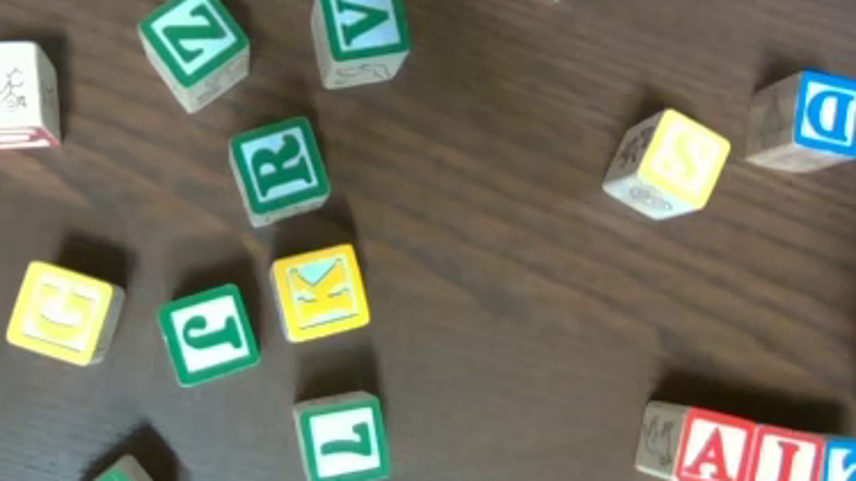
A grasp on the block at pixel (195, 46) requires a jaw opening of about 33 millimetres.
